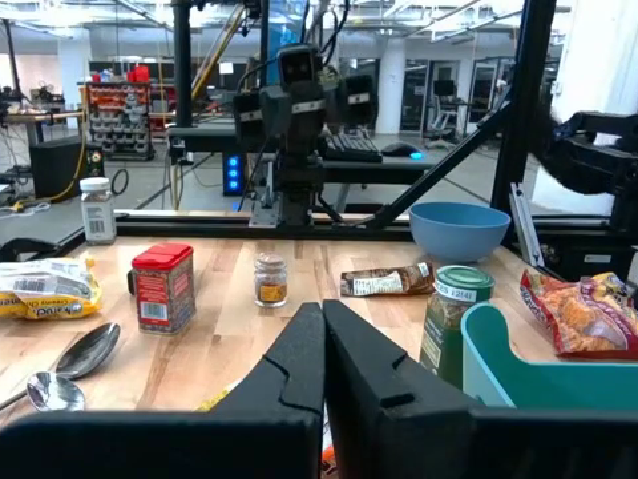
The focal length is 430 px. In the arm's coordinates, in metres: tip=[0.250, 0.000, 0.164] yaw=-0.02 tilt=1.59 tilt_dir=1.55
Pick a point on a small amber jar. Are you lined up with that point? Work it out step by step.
Small amber jar: at (270, 265)
Where the gripper would land if lowered vertically: below the picture
Gap right in the picture: about -0.023 m
Gap up in the picture: about 0.377 m
Picture right, in the arm's axes = (cos(yaw), sin(yaw)) = (cos(-0.02), sin(-0.02)) = (1.000, -0.020)
Picture up, in the arm's axes = (-sin(yaw), cos(yaw)) = (0.020, 1.000)
Move = gap right * picture right + gap up * picture up = -0.023 * (1.000, -0.020) + 0.377 * (0.020, 1.000) = (-0.015, 0.377) m
Goal = tip + move = (0.250, 0.000) + (-0.015, 0.377) = (0.235, 0.377) m
Length of the move = sqrt((-0.015)^2 + 0.377^2) = 0.377 m
Lined up (within 0.02 m)? 0.377 >= 0.02, so no
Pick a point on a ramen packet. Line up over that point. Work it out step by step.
Ramen packet: at (589, 317)
Where the gripper would land if lowered vertically: below the picture
Gap right in the picture: about 0.296 m
Gap up in the picture: about 0.281 m
Picture right, in the arm's axes = (cos(yaw), sin(yaw)) = (cos(-0.02), sin(-0.02)) = (1.000, -0.020)
Picture up, in the arm's axes = (-sin(yaw), cos(yaw)) = (0.020, 1.000)
Move = gap right * picture right + gap up * picture up = 0.296 * (1.000, -0.020) + 0.281 * (0.020, 1.000) = (0.302, 0.275) m
Goal = tip + move = (0.250, 0.000) + (0.302, 0.275) = (0.552, 0.275) m
Length of the move = sqrt(0.302^2 + 0.275^2) = 0.408 m
Lined up before the move (within 0.02 m)? 0.408 >= 0.02, so no
